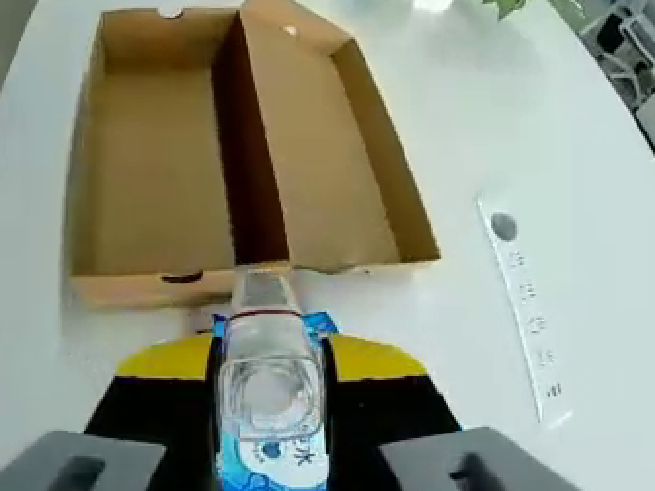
**How far would I have to move to get from the brown shoe box located at (242, 156) to the white table located at (486, 145) in a straight line?**
They're about 340 mm apart.

**From the camera's viewpoint, is the white power strip located at (527, 302) closer in than the spot at (98, 349)?**
no

**Tell me the depth offset from the brown shoe box located at (242, 156) to the white table located at (486, 145).**
Around 144 mm deeper.

**How long would a straight line from the spot at (283, 406) to the spot at (213, 104) be?**
Looks like 396 mm.

**What's farther from the viewpoint: the spot at (570, 37) or the spot at (283, 406)?**
Looks like the spot at (570, 37).

**What's farther from the viewpoint: the spot at (57, 357) or the spot at (587, 127)?**
The spot at (587, 127) is more distant.

